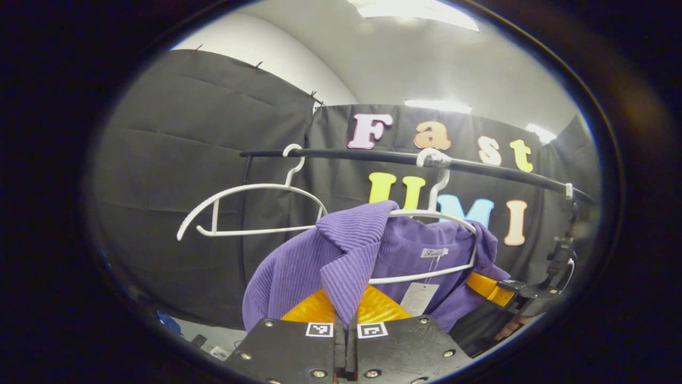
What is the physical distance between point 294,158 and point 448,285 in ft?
4.024

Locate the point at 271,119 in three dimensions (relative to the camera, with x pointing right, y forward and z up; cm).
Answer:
(-48.2, 101.8, 59.8)

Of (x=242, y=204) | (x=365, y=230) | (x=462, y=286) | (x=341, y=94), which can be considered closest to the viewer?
(x=365, y=230)

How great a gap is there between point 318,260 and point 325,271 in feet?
0.155

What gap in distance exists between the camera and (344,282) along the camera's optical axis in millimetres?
107

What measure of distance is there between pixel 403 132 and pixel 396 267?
1.112m

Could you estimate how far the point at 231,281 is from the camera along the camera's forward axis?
79.7 centimetres

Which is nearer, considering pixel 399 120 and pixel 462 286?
pixel 462 286

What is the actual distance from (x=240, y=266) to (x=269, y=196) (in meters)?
0.630

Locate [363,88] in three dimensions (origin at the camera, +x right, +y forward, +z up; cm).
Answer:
(44.5, 262.6, 226.9)

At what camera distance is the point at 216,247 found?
29.70 inches

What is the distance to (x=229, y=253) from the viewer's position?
0.822 m

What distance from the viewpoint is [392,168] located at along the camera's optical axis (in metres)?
1.015

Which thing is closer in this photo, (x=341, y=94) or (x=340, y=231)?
(x=340, y=231)

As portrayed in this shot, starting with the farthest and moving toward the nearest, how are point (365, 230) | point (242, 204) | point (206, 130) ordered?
point (206, 130) → point (242, 204) → point (365, 230)

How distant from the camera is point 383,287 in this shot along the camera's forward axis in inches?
7.47

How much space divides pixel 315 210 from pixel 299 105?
3.259ft

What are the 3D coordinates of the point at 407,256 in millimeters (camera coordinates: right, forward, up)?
(89, 200, -94)

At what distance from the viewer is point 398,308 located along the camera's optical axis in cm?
8.7

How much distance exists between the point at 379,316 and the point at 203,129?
3.480ft

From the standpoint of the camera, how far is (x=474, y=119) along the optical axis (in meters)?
0.861

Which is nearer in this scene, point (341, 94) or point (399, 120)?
point (399, 120)

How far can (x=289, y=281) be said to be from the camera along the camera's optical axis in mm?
149
